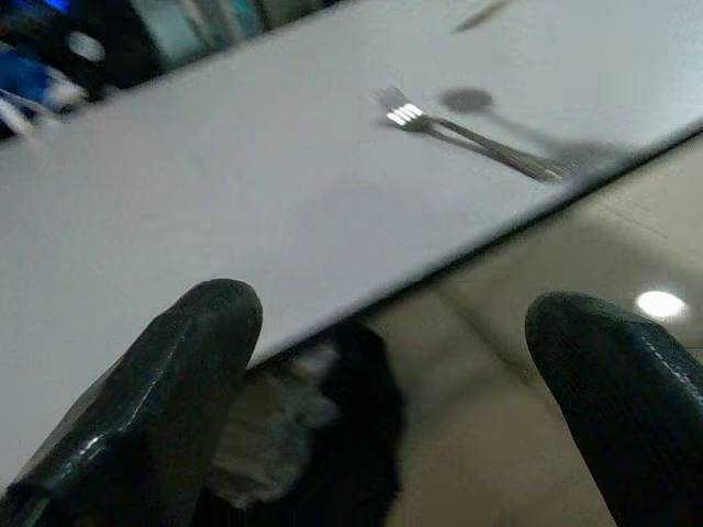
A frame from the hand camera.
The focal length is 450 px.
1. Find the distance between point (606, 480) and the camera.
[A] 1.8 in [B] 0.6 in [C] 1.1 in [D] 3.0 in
D
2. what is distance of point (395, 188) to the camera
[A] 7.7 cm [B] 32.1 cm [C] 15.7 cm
B
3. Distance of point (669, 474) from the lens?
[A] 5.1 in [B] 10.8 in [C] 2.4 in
C
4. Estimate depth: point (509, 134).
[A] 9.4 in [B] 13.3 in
B
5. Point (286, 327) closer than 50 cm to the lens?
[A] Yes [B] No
A
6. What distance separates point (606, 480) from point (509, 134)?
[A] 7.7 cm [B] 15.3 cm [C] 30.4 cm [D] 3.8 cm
C
